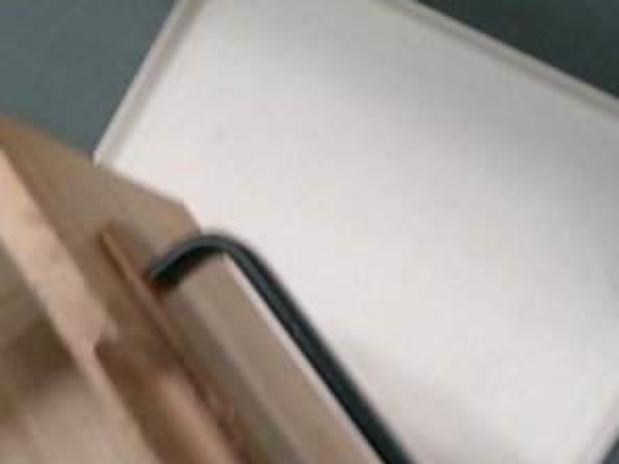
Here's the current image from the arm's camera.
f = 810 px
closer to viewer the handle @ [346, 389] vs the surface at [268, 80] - The handle @ [346, 389].
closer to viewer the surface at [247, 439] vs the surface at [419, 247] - The surface at [247, 439].
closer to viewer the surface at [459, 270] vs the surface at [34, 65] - The surface at [459, 270].
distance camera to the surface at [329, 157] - 516 millimeters.
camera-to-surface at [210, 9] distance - 553 millimeters.
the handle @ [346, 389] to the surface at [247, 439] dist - 37 millimeters.
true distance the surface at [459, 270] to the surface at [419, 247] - 28 millimeters.
